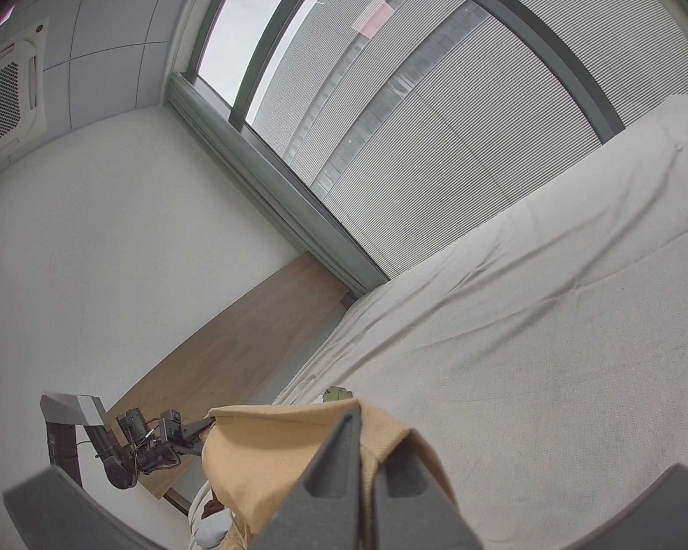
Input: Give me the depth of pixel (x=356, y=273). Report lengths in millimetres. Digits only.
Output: 1389
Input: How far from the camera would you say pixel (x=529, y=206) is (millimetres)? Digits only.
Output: 579
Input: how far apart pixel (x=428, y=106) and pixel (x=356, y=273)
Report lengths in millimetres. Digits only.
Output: 973
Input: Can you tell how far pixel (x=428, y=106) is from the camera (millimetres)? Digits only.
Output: 839
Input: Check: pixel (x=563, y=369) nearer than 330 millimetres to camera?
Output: Yes
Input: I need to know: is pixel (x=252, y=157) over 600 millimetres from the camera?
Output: Yes
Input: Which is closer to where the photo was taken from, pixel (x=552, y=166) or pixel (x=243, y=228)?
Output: pixel (x=552, y=166)
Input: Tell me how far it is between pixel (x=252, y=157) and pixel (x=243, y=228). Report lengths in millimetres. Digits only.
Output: 459
